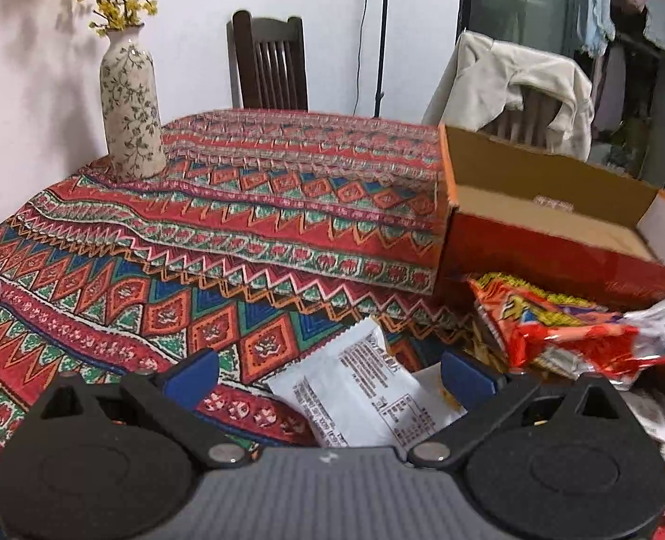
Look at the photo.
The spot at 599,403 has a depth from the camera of 7.2 centimeters.
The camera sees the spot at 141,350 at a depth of 17.4 centimeters.
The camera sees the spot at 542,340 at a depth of 11.8 centimeters.
